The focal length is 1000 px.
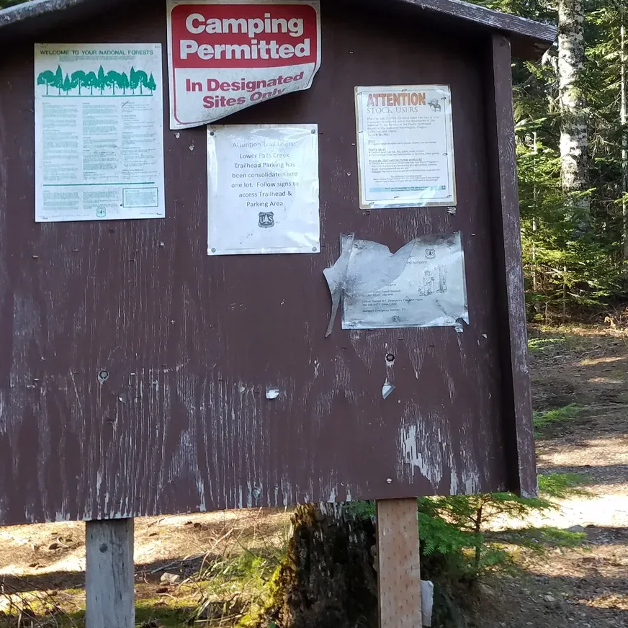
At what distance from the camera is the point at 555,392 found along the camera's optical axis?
32.5 ft

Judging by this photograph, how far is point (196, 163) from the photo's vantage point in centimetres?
330

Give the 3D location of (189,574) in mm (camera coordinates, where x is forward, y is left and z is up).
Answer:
(6646, 774, -1629)

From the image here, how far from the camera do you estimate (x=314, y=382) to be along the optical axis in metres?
3.30

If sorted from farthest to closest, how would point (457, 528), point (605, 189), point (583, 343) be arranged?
point (605, 189)
point (583, 343)
point (457, 528)

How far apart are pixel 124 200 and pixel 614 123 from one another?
13.5 meters

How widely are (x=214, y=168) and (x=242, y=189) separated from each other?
0.38 ft

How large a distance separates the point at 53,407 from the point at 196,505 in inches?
21.6

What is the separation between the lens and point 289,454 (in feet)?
10.9

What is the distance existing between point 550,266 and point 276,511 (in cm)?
857

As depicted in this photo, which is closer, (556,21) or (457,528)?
(457,528)

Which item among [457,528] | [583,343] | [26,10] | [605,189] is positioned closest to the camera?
[26,10]

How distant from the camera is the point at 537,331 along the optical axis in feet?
43.0

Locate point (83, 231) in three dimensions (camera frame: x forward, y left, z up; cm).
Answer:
(328, 74, 27)

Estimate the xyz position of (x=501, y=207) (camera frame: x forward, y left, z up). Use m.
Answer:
(3.23, -0.62, 0.35)

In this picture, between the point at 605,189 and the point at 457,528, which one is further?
the point at 605,189

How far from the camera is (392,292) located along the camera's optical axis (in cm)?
329

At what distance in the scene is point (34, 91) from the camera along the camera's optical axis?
326 centimetres

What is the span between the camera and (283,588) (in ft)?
17.4

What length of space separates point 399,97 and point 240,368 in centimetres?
104

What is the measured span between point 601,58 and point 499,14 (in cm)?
1329

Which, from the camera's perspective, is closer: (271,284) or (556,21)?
(271,284)

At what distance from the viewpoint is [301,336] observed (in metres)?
3.29
